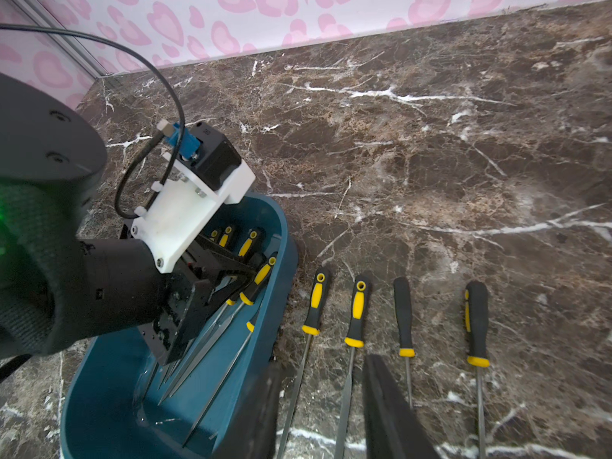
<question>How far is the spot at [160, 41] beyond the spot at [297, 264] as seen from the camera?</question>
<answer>12 inches.</answer>
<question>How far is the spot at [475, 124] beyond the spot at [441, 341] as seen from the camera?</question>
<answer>3 inches.</answer>
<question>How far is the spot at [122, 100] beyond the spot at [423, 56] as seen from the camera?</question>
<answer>9 inches.</answer>
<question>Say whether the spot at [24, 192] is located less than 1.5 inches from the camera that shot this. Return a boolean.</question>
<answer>False</answer>
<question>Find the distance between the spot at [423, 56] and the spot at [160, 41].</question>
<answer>22 inches.</answer>
